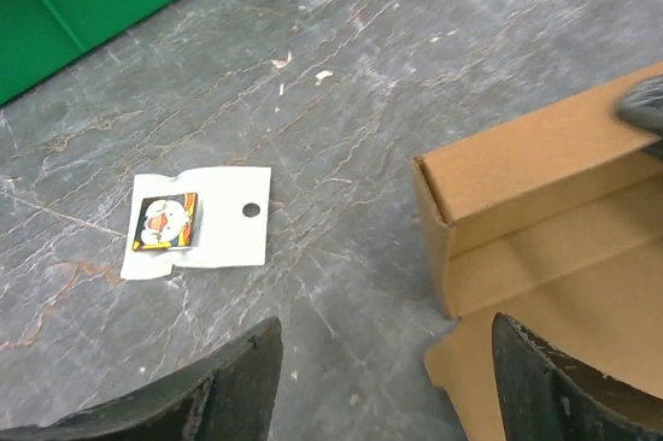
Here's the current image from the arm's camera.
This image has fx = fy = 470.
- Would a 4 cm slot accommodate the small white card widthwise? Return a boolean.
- false
